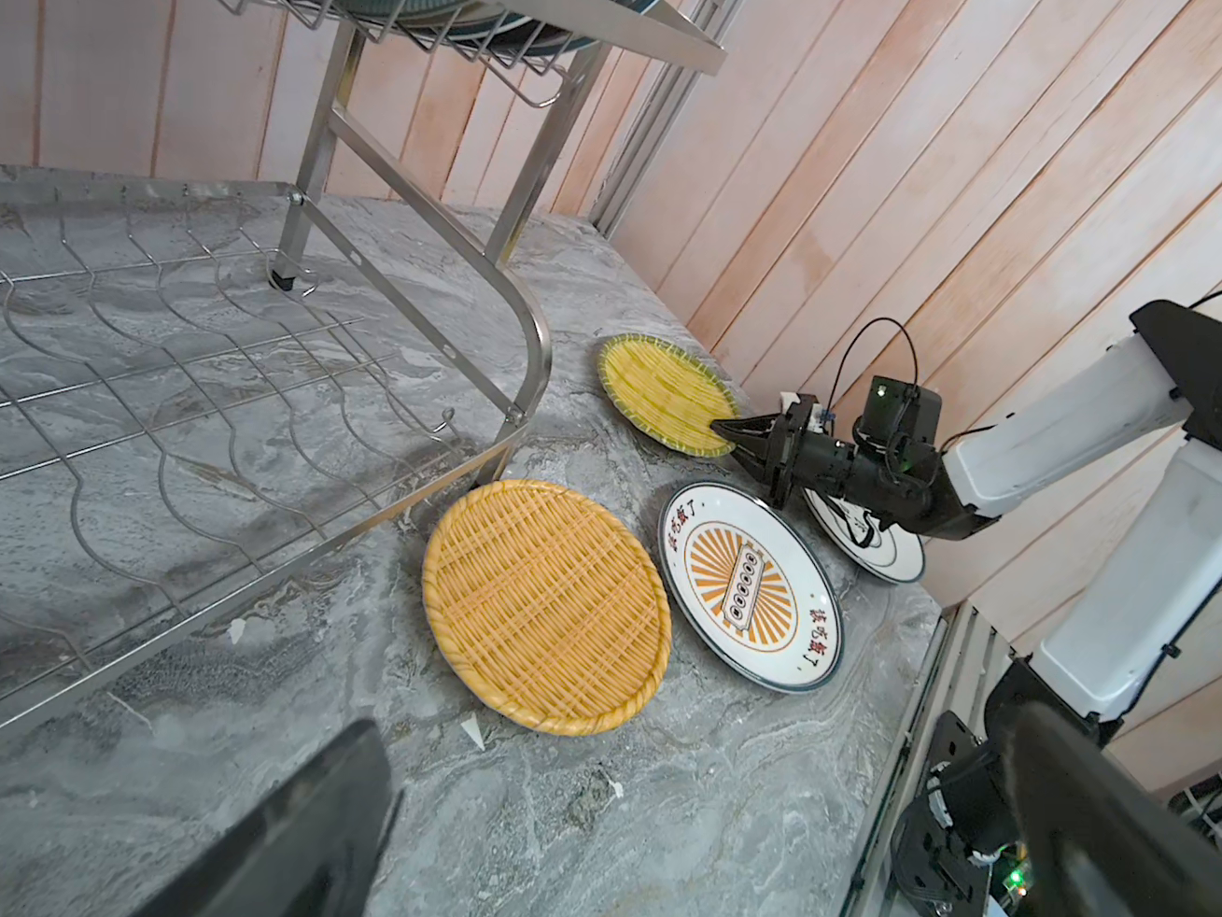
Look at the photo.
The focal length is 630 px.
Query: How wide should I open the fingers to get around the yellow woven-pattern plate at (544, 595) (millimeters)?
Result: My estimate is 176 mm.
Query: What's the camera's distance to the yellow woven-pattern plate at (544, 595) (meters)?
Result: The camera is 0.439 m from the yellow woven-pattern plate at (544, 595).
